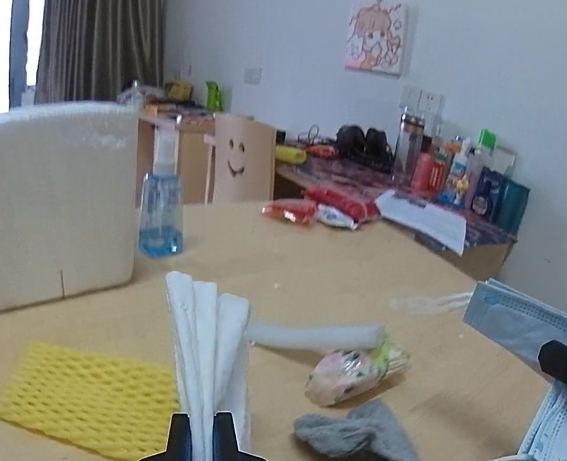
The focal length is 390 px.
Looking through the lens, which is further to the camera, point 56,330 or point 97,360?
point 56,330

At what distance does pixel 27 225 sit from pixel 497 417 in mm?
412

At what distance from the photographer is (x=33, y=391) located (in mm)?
178

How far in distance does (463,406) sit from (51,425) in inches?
11.91

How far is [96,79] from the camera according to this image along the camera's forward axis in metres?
2.995

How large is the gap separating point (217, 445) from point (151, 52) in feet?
12.182

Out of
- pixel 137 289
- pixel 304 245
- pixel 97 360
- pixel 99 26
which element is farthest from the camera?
pixel 99 26

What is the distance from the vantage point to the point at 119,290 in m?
0.323

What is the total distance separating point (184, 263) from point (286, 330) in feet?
0.514

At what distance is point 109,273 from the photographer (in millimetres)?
314

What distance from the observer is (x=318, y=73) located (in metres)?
1.679

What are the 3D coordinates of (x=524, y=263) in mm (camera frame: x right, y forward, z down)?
(738, 1009, 47)

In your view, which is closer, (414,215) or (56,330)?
(56,330)

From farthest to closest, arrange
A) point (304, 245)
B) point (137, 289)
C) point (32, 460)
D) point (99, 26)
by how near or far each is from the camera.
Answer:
point (99, 26) > point (304, 245) > point (137, 289) > point (32, 460)

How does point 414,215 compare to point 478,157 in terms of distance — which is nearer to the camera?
point 414,215

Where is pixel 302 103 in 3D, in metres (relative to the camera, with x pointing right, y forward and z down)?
(0.109, 1.794, -0.609)

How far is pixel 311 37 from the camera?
1679 mm

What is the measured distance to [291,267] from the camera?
1.422ft

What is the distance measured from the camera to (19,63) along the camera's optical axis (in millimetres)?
2658

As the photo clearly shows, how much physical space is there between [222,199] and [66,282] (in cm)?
96.8

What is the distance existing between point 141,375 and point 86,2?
11.899 feet

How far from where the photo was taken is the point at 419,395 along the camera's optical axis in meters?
0.271

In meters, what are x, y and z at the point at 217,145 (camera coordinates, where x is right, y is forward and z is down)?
(-0.204, 1.238, -0.283)
